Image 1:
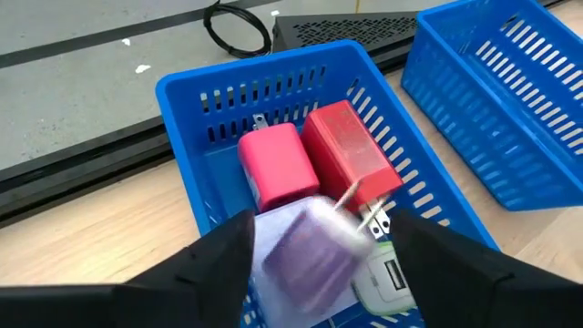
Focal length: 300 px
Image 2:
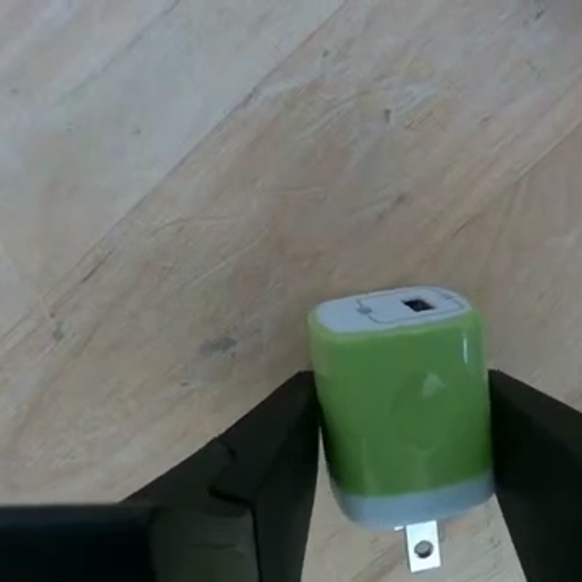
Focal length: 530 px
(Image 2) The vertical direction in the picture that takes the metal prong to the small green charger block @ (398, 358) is up.
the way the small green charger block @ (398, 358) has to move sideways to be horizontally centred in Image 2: left.
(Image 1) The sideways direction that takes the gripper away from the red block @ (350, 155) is left.
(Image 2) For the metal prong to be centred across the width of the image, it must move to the left.
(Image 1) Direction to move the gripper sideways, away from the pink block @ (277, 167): right.
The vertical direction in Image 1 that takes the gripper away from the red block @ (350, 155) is down.
